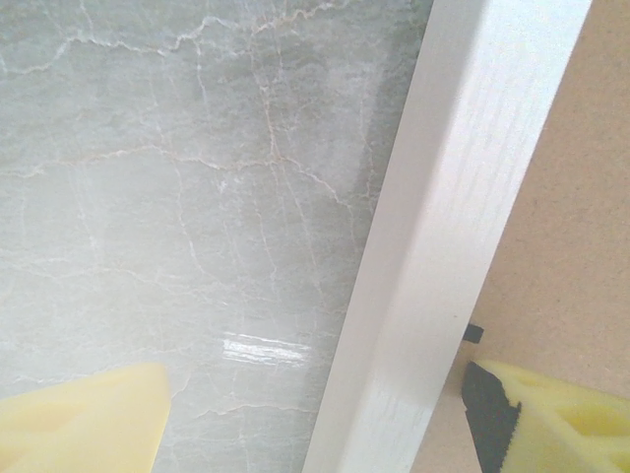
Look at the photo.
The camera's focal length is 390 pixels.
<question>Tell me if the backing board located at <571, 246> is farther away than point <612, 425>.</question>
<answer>yes</answer>
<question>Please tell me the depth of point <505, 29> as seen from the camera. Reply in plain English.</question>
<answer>The range from the camera to point <505, 29> is 0.063 m.</answer>
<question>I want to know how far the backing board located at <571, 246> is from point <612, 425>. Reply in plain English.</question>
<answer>The distance of the backing board located at <571, 246> from point <612, 425> is about 0.056 m.</answer>
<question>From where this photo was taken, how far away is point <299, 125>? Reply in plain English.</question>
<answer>Point <299, 125> sits 0.089 m from the camera.</answer>
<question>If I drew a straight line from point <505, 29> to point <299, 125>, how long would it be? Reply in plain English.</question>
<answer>Taking depth into account, point <505, 29> and point <299, 125> are 0.044 m apart.</answer>
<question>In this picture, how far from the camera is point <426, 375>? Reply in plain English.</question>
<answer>The camera is separated from point <426, 375> by 0.082 m.</answer>
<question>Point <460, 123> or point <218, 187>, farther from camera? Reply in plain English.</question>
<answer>As for point <460, 123> and point <218, 187>, the farther away is point <218, 187>.</answer>
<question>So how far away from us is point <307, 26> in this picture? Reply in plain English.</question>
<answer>From where the picture was taken, point <307, 26> is about 0.083 m away.</answer>
